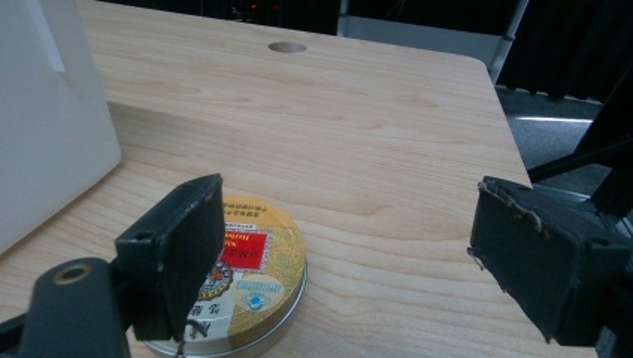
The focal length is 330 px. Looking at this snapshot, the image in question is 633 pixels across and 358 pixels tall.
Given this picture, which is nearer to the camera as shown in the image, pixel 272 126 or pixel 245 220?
pixel 245 220

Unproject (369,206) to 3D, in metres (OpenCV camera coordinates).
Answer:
(0.031, 0.016, 0.190)

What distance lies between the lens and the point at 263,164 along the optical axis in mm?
215

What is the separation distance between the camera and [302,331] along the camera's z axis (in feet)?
0.423

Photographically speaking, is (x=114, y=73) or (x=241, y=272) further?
(x=114, y=73)

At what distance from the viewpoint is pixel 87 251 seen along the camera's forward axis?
0.151 meters

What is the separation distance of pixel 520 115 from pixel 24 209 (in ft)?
5.893

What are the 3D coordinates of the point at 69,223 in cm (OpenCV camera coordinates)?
(-12.5, 2.3, 16.4)

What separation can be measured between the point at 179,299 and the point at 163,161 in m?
0.161

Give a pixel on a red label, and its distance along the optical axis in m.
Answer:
(247, 252), 0.128 m

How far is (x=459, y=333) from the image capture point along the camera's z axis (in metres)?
0.133

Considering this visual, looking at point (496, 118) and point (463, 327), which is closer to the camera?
point (463, 327)

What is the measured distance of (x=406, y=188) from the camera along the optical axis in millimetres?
206

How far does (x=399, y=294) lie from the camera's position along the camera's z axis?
0.146m

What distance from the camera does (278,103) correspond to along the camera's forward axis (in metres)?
0.286

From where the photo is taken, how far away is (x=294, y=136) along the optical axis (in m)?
0.246

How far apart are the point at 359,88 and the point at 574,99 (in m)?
1.930

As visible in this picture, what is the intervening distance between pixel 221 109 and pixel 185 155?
69 mm
